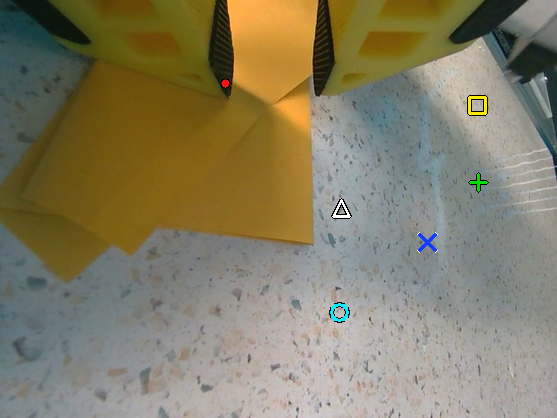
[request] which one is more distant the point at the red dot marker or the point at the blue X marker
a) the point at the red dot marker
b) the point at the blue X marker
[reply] b
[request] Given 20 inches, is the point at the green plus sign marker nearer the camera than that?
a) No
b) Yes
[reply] b
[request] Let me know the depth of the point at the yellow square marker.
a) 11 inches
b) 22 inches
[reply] a
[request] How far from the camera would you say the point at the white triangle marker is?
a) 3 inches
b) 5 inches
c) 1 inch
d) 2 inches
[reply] b
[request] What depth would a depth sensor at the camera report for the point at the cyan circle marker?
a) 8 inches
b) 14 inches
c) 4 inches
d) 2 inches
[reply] c
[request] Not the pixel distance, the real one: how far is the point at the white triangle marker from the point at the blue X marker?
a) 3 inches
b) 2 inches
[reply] a
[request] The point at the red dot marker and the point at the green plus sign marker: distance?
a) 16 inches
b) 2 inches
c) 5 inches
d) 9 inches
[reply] d
